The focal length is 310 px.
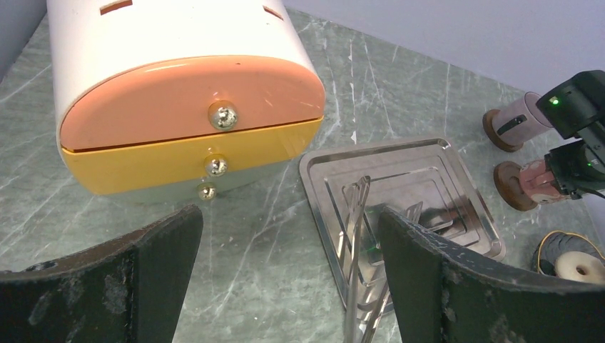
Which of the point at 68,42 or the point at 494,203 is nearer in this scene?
the point at 68,42

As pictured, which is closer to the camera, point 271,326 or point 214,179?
point 214,179

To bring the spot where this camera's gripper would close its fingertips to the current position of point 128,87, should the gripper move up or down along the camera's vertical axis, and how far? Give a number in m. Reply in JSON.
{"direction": "up", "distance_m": 0.070}

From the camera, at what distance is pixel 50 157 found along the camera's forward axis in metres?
0.371

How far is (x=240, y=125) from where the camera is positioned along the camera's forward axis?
0.869 feet

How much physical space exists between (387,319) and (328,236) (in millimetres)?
141

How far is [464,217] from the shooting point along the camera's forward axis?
56.0cm

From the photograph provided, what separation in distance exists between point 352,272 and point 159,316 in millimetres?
369

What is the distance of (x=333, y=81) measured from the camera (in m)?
0.591

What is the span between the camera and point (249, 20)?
22.7cm

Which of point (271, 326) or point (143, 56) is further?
point (271, 326)

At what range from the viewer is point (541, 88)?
0.825 meters

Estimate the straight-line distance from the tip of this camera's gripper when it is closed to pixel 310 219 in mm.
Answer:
311

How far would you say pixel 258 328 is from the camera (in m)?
0.372

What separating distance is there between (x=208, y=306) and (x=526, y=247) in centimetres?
58.7

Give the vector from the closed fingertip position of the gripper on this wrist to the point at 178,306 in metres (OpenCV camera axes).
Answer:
(-0.043, 0.035, -0.028)

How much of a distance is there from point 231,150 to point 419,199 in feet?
1.232

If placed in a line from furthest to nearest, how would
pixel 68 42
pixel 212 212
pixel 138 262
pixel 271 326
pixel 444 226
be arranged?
pixel 444 226, pixel 212 212, pixel 271 326, pixel 68 42, pixel 138 262

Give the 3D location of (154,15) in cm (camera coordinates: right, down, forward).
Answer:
(-9.7, -10.4, 20.1)

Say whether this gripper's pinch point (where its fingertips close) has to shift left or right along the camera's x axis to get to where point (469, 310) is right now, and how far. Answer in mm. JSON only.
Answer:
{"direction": "right", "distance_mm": 44}

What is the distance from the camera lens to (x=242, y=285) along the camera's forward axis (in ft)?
1.268

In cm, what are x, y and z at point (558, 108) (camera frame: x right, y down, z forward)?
(32.0, -8.1, 37.8)

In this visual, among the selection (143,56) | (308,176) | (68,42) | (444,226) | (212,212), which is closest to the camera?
(143,56)

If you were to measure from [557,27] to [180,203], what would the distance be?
84.5cm

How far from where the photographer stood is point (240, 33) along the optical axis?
0.710 feet

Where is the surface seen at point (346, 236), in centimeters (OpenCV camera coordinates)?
(6.7, 9.4, 46.2)

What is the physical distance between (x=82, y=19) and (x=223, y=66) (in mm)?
103
